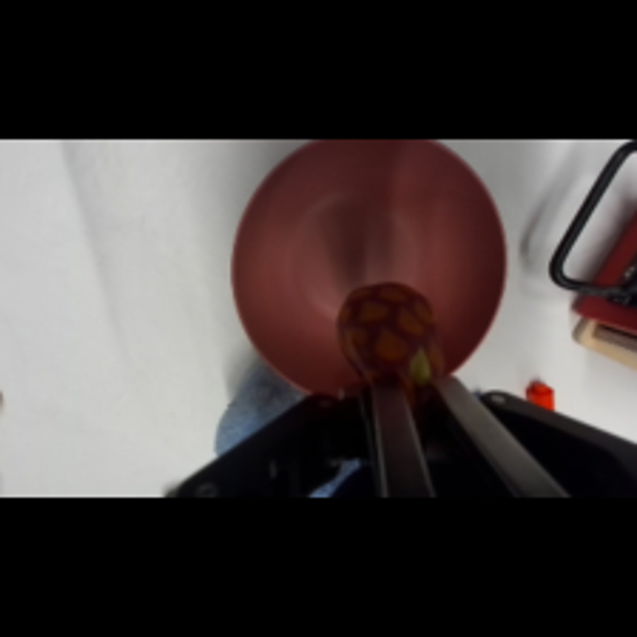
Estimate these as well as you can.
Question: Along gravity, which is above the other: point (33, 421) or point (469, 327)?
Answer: Point (469, 327) is higher.

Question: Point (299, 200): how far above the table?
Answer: It's 1.8 centimetres up.

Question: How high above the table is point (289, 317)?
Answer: It's 1.9 centimetres up.

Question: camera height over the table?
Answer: The camera is at 27.8 centimetres.

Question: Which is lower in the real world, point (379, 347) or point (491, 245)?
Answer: It's point (491, 245).

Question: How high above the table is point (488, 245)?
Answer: It's 5.0 centimetres up.

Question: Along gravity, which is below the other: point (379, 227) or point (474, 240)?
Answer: It's point (379, 227).

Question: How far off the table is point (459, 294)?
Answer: It's 3.1 centimetres up.

